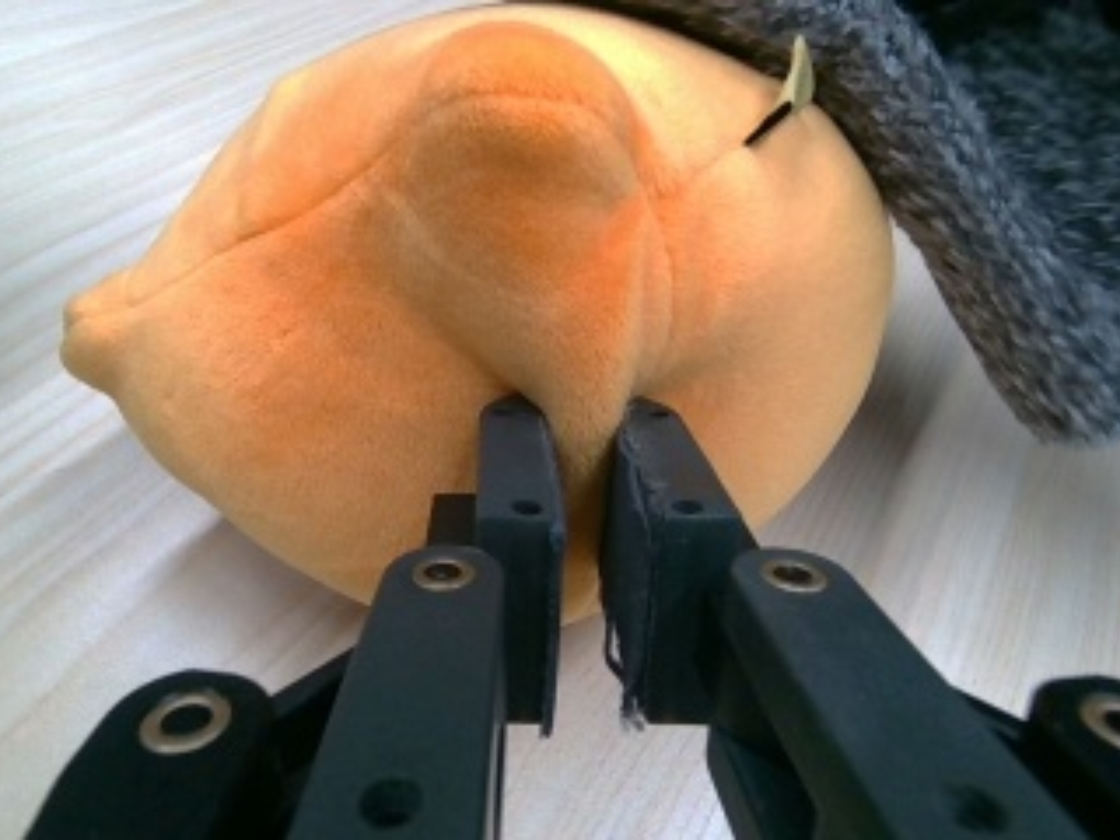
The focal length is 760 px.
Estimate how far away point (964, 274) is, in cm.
14.2
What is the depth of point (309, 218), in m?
0.102
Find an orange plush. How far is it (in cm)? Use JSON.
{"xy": [488, 218], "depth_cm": 9.1}
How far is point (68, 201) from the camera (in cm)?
23.8
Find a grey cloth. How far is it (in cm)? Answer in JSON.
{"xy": [1051, 141], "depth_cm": 13.6}
